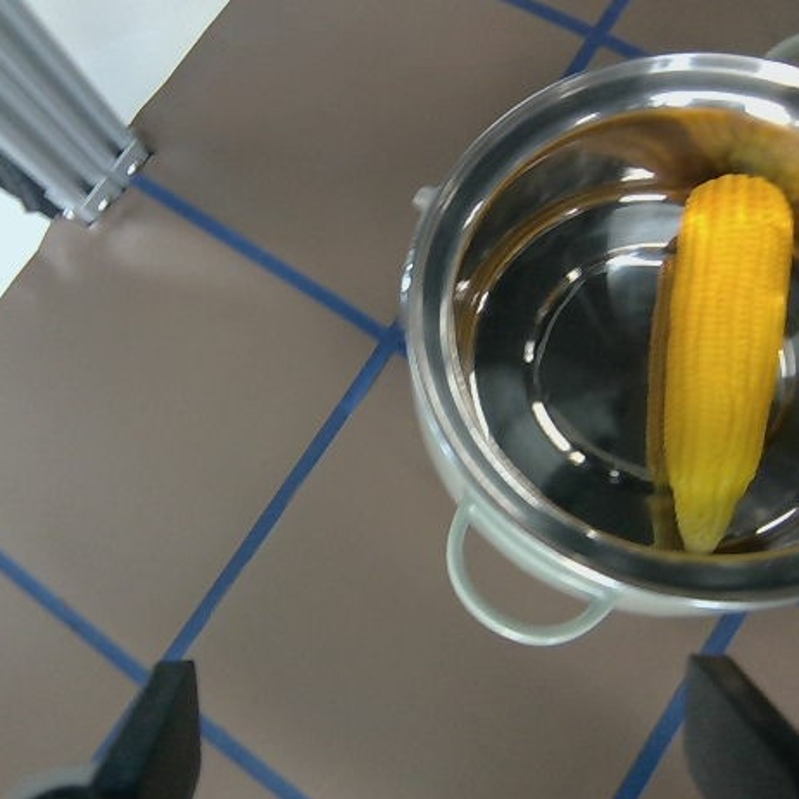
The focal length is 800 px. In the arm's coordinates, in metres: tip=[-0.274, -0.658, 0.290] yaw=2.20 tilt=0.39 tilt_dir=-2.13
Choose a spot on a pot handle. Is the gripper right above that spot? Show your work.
Pot handle: at (523, 632)
Spot straight below the gripper: (479, 627)
Gap right in the picture ~ 0.021 m
Gap up in the picture ~ 0.002 m
Picture right, in the arm's axes = (cos(yaw), sin(yaw)) = (cos(2.20), sin(2.20)) = (-0.589, 0.808)
Picture up, in the arm's axes = (-sin(yaw), cos(yaw)) = (-0.808, -0.589)
Move = gap right * picture right + gap up * picture up = 0.021 * (-0.589, 0.808) + 0.002 * (-0.808, -0.589) = (-0.014, 0.016) m
New position = tip + move = (-0.274, -0.658) + (-0.014, 0.016) = (-0.288, -0.642) m
Length of the move = sqrt((-0.014)**2 + 0.016**2) = 0.021 m
Lined up (within 0.02 m)? 0.021 >= 0.02, so no
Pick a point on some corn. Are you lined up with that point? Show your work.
Corn: at (730, 287)
Spot straight below the gripper: (479, 627)
Gap right in the picture ~ 0.125 m
Gap up in the picture ~ 0.151 m
Picture right, in the arm's axes = (cos(yaw), sin(yaw)) = (cos(2.20), sin(2.20)) = (-0.589, 0.808)
Picture up, in the arm's axes = (-sin(yaw), cos(yaw)) = (-0.808, -0.589)
Move = gap right * picture right + gap up * picture up = 0.125 * (-0.589, 0.808) + 0.151 * (-0.808, -0.589) = (-0.196, 0.012) m
New position = tip + move = (-0.274, -0.658) + (-0.196, 0.012) = (-0.470, -0.646) m
Length of the move = sqrt((-0.196)**2 + 0.012**2) = 0.196 m
Lined up (within 0.02 m)? 0.196 >= 0.02, so no
